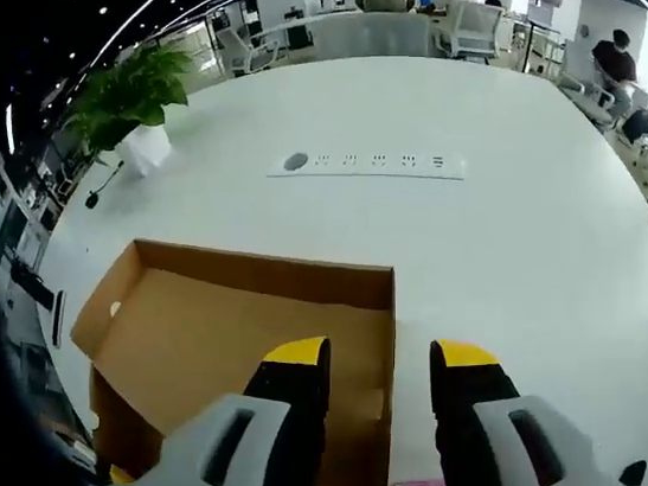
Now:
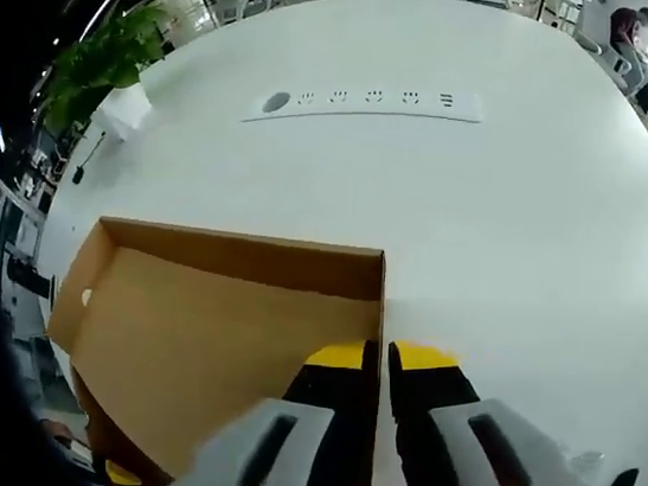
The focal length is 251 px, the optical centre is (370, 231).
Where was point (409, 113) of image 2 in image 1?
[407, 174]
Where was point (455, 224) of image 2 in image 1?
[447, 263]
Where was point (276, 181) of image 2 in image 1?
[300, 230]
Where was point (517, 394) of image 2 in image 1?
hidden
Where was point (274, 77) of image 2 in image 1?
[287, 135]
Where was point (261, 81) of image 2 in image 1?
[278, 139]
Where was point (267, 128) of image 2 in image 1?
[287, 183]
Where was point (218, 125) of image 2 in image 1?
[241, 176]
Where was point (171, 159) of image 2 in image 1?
[196, 202]
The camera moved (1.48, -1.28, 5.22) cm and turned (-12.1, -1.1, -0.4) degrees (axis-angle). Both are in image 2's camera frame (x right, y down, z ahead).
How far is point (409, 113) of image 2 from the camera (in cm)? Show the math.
Same point in image 1: (407, 174)
Lens distortion: too large to triangulate
Depth by eye ≈ 24.5 cm
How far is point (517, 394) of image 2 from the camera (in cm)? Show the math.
Same point in image 1: hidden, so can't triangulate
Depth by eye ≈ 13.5 cm
